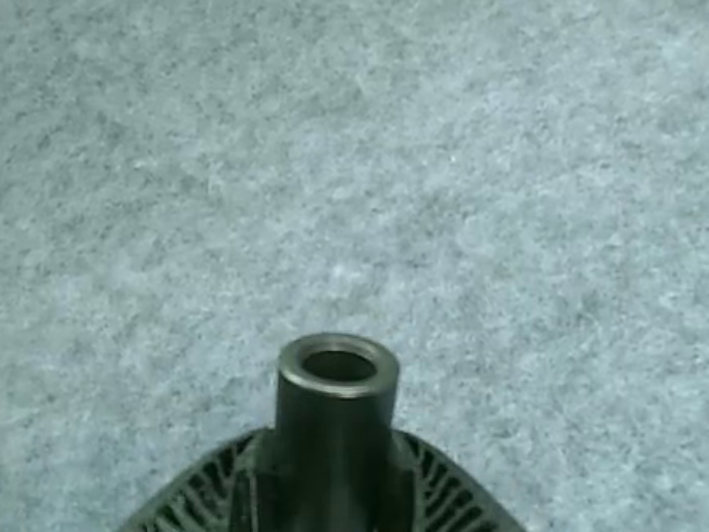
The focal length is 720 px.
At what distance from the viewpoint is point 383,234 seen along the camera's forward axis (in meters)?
0.203

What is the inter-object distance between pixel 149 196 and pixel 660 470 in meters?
0.169

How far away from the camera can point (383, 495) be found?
11.4 cm

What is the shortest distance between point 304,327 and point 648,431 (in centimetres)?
9.0

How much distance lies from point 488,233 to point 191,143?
0.106m

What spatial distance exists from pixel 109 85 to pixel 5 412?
0.123 m

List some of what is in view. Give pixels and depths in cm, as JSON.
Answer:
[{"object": "black sleeve", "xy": [328, 438], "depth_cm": 10.7}]

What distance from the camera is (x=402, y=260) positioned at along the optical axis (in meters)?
0.197

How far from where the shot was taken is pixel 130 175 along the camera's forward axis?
242 mm

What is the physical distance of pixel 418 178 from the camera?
21.0 centimetres

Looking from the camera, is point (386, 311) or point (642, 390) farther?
point (386, 311)

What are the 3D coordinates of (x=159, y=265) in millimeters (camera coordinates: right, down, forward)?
(-59, 0, 219)

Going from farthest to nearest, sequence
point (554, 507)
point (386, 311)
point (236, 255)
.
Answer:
1. point (236, 255)
2. point (386, 311)
3. point (554, 507)

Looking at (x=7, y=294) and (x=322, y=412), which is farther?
(x=7, y=294)

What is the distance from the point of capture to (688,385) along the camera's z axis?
0.161m

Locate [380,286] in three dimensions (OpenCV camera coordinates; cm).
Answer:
(0.7, 0.5, 19.5)

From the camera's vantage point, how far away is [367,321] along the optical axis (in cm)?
19.1

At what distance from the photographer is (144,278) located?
0.717 feet
